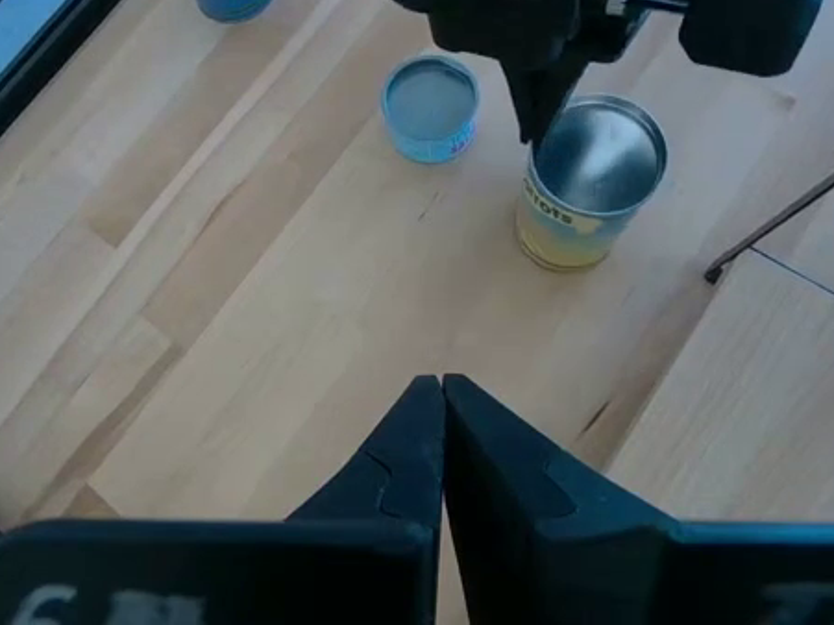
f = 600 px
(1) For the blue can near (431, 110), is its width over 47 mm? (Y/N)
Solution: Y
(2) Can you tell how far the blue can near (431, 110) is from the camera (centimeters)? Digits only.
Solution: 40
